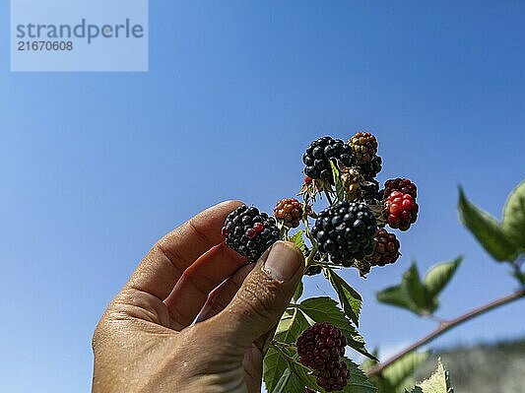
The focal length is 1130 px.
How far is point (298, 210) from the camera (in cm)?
40.6
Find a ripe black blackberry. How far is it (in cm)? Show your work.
Location: (346, 231)
Edges: (318, 248), (372, 215)
Span in pixels = sqrt((372 - 318)**2 + (248 - 215)**2) = 63 px
Actual span ~ 2.1 cm
Depth = focal length * actual span / span in pixels = 1130 * 2.1 / 63 = 37.7 cm
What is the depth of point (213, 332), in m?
0.41
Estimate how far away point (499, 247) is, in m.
0.25
